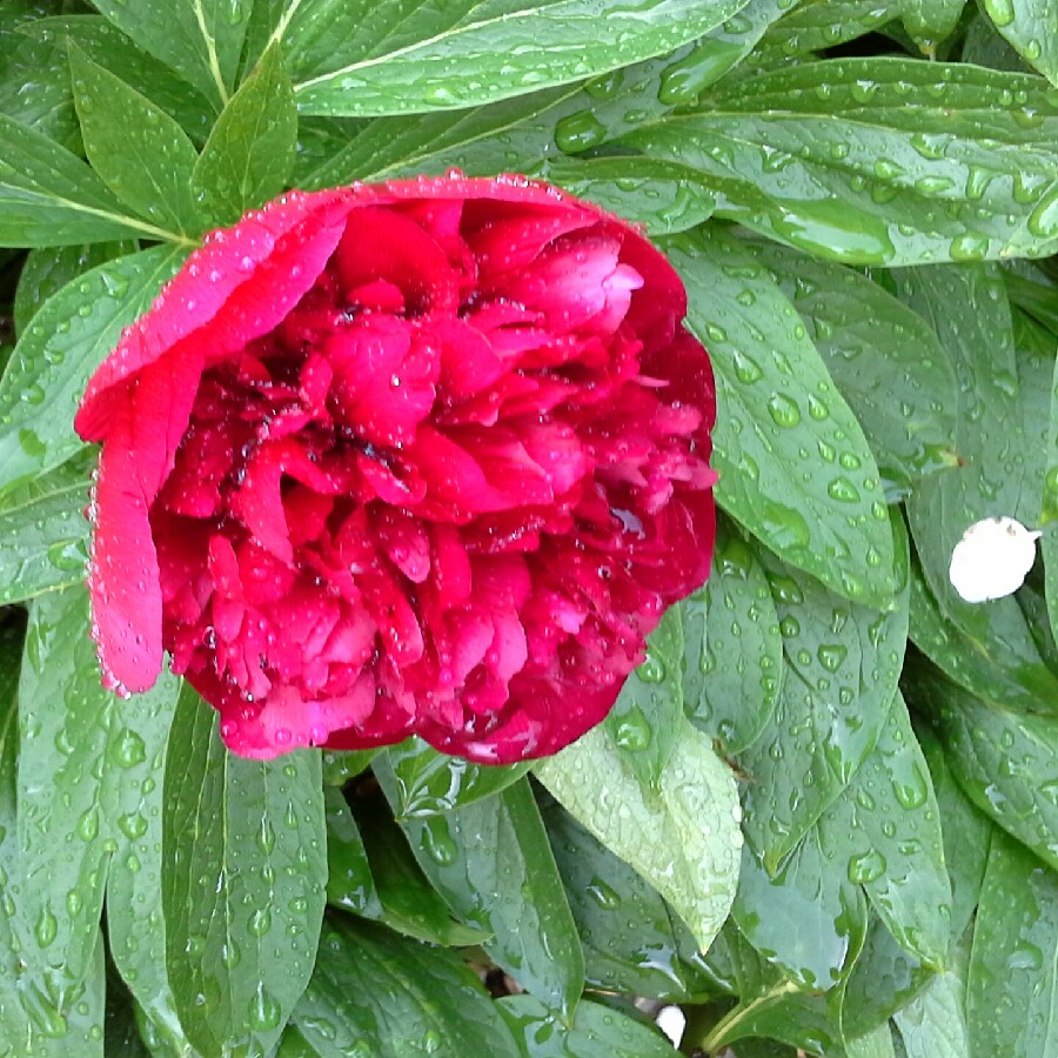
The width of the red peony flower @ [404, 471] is 0.093 metres.
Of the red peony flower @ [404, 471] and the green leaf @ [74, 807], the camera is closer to the red peony flower.
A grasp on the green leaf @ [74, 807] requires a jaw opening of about 0.024 metres.
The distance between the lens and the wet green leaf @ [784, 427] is 0.302 metres.
